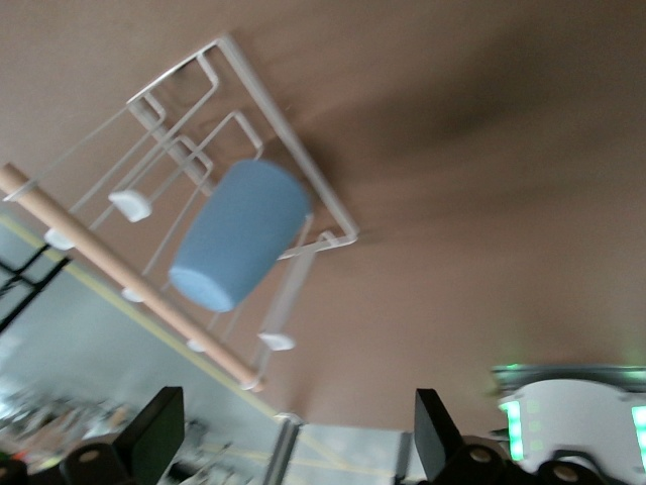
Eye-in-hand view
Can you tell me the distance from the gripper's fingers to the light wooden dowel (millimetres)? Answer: 196
